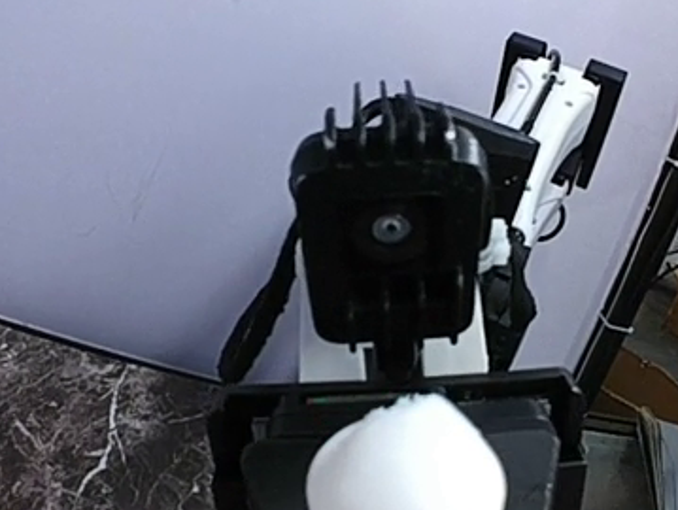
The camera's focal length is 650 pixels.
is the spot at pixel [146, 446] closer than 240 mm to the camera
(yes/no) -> no
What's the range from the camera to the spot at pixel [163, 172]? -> The camera is 666 mm from the spot at pixel [163, 172].
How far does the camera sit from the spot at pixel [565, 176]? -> Somewhere near 466 mm.
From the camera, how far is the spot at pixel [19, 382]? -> It's roughly 578 mm from the lens.
